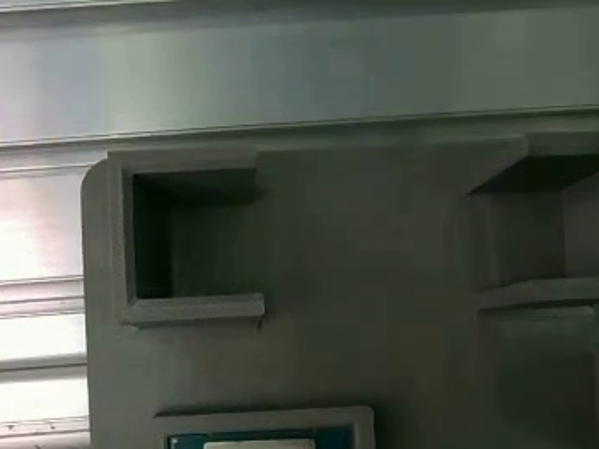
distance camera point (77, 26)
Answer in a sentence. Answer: The z-distance from the camera to point (77, 26) is 20.1 cm.
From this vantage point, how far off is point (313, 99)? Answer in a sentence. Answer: The distance from the camera to point (313, 99) is 20.2 cm.
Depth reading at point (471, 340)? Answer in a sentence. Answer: The image puts point (471, 340) at a depth of 18.8 cm.
